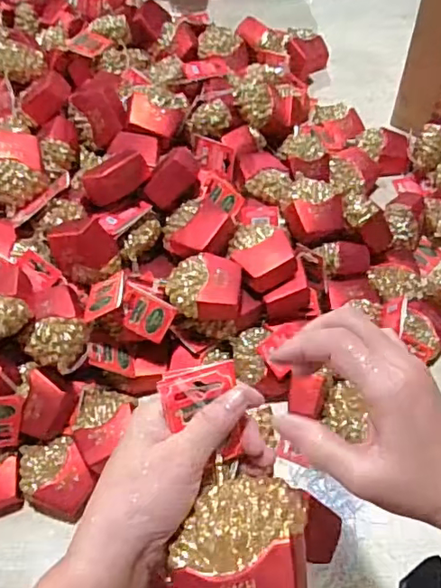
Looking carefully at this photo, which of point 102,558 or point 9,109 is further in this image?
point 9,109

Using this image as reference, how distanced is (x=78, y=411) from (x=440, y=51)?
69.0cm

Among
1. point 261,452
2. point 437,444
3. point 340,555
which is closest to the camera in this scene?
point 437,444

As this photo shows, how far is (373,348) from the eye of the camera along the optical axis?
285mm

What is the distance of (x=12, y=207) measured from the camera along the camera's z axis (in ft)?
2.169

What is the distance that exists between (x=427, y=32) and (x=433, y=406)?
0.682 m

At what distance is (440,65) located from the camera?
80.0cm

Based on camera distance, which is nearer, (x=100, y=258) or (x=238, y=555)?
(x=238, y=555)

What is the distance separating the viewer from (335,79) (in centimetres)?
99.4

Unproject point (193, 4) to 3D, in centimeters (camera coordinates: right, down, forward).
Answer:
(-5.5, -61.1, 122.4)

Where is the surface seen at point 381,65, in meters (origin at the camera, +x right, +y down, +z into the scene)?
(0.280, -0.394, 0.963)

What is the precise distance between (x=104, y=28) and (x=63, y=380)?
0.555 m

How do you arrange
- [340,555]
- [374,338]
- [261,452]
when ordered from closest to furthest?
[374,338] < [261,452] < [340,555]

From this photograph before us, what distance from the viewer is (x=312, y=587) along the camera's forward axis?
0.548 m

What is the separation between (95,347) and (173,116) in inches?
12.87

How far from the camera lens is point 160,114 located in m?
0.738

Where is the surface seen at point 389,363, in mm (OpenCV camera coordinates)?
(87, 36, 274)

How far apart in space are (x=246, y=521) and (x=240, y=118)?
610 millimetres

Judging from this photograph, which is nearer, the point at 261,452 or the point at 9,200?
the point at 261,452

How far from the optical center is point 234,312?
59.4 centimetres

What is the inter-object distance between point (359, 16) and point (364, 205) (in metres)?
0.575

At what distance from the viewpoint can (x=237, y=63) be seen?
0.900 metres

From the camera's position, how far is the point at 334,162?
2.645ft
